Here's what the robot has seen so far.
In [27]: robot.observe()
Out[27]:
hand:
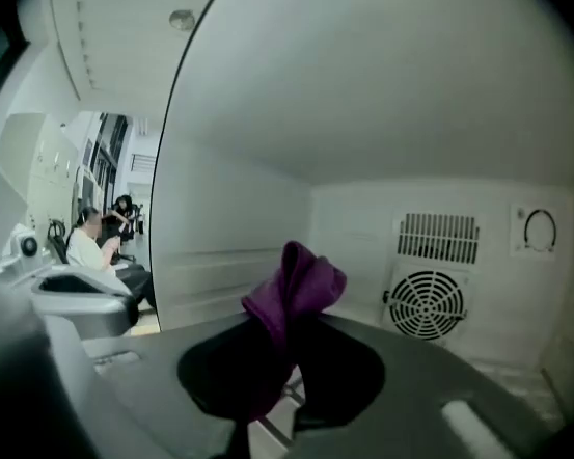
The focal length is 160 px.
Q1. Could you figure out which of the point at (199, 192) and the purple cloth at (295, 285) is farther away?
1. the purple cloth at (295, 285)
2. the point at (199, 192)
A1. 2. the point at (199, 192)

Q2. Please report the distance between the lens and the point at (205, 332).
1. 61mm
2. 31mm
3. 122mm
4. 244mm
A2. 1. 61mm

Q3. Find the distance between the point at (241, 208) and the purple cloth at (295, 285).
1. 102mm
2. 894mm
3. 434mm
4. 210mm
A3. 1. 102mm

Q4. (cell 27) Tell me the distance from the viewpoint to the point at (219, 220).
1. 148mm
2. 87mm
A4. 1. 148mm

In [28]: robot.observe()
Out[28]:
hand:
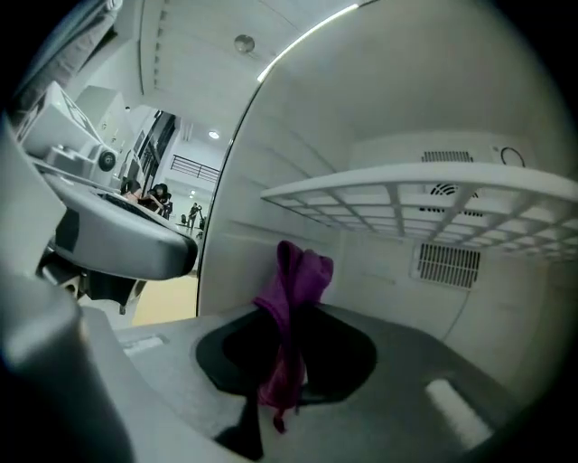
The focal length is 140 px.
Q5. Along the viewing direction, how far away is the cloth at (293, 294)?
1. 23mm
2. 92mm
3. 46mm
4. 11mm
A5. 2. 92mm

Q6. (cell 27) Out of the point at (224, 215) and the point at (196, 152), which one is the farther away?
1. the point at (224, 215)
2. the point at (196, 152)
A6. 1. the point at (224, 215)

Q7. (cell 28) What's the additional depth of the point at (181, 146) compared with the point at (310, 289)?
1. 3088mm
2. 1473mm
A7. 1. 3088mm

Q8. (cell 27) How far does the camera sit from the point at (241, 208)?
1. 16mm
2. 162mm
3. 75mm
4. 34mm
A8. 2. 162mm

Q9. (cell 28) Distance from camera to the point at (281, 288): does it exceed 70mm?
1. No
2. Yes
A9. 2. Yes

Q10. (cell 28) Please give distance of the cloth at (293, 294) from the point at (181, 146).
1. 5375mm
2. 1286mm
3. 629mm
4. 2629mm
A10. 1. 5375mm

